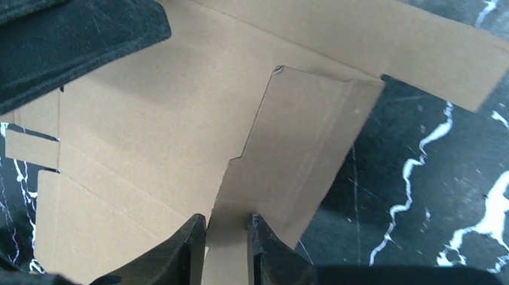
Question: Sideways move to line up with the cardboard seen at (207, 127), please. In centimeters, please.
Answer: Estimate: 1.2 centimeters left.

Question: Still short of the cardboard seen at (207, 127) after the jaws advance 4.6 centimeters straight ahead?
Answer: Yes.

